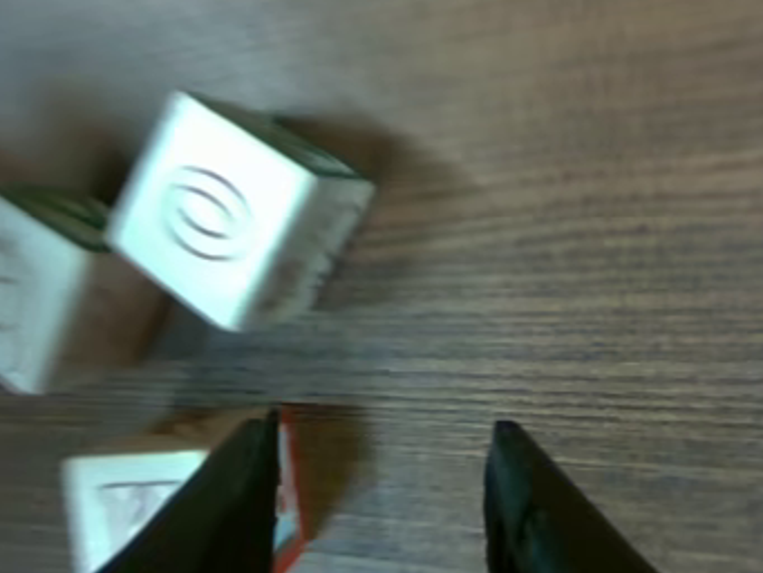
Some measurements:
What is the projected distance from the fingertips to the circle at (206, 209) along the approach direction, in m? 0.036
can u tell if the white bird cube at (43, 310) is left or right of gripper left
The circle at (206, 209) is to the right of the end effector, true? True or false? False
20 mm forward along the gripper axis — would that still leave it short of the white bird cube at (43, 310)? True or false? True
